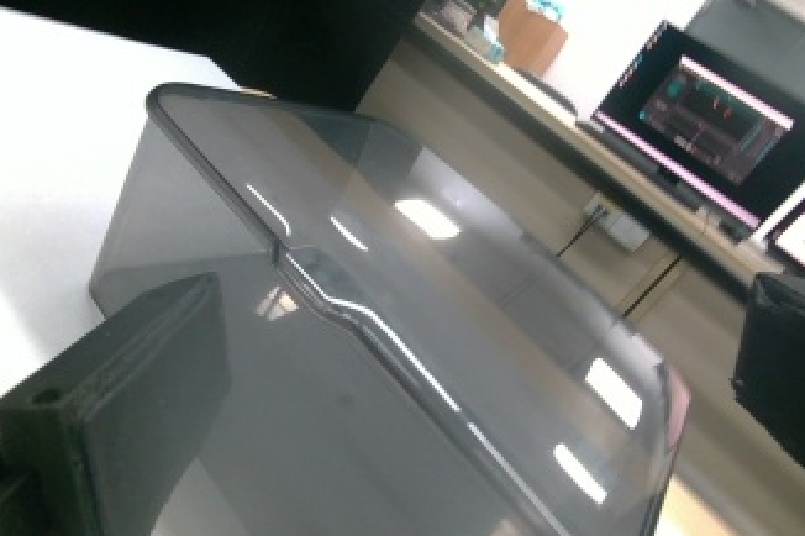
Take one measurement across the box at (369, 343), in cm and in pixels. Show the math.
Real size ≈ 27.3 cm
Edge pixels: (92, 292), (687, 402)
Size in the image = sqrt((687 - 92)^2 + (402 - 292)^2) = 605 px
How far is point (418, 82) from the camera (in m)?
1.620
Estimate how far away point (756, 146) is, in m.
1.519
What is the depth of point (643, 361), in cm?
25.6
